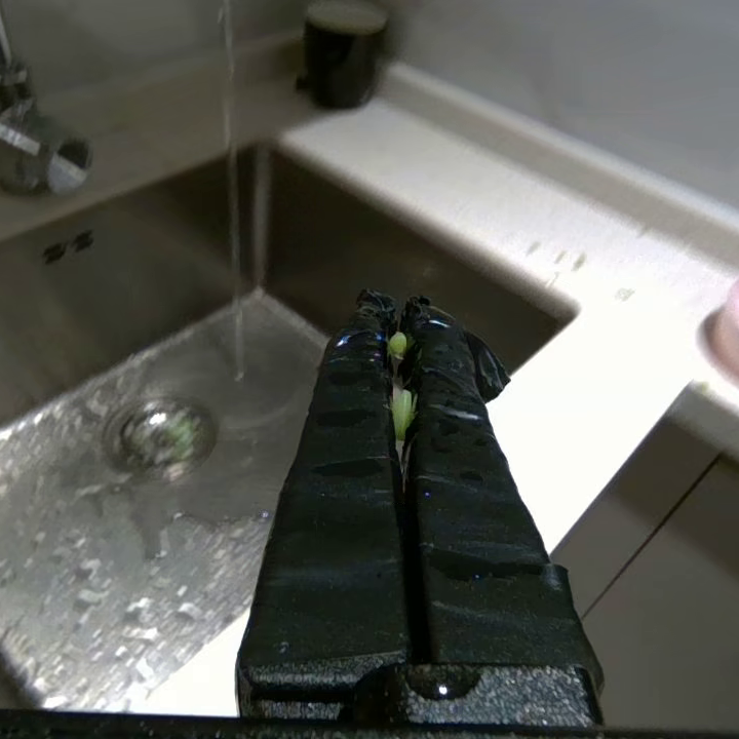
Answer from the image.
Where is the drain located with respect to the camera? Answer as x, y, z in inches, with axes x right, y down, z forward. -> [-6.9, 2.0, 28.4]
